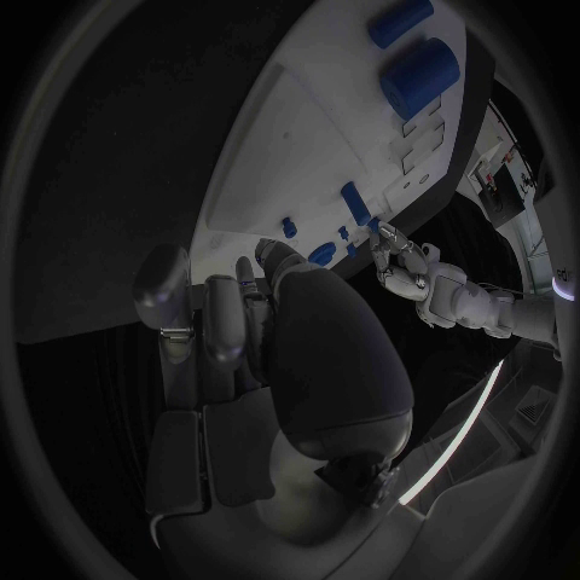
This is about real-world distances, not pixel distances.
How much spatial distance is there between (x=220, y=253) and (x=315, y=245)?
16.9cm

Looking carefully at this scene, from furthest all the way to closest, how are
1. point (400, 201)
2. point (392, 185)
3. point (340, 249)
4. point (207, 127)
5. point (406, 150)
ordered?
point (340, 249), point (400, 201), point (392, 185), point (406, 150), point (207, 127)

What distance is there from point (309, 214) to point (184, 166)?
0.127 m

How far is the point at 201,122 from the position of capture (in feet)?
0.231

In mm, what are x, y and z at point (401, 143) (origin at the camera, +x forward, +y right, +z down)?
(120, 124, -126)

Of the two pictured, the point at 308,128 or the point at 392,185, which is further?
the point at 392,185

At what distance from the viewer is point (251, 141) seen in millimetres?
78

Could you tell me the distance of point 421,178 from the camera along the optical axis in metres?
0.200

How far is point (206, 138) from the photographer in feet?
0.262

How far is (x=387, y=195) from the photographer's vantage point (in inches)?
8.63

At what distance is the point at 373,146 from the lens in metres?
0.129

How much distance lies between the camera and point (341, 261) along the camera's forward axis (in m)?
0.470

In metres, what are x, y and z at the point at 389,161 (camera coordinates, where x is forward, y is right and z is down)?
(0.155, 0.130, -0.129)

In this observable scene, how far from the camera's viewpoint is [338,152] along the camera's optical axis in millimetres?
110

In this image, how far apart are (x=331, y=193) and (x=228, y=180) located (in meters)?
0.106

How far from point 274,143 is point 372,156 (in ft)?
0.411

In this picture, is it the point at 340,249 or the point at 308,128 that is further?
the point at 340,249

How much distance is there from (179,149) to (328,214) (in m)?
0.167

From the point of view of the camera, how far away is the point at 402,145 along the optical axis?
0.395 feet

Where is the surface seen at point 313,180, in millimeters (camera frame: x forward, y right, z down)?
(127, 24, -75)

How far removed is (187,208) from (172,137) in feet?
0.177

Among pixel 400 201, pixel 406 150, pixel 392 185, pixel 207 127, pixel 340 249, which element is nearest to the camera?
pixel 207 127

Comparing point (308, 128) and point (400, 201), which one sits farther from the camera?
point (400, 201)
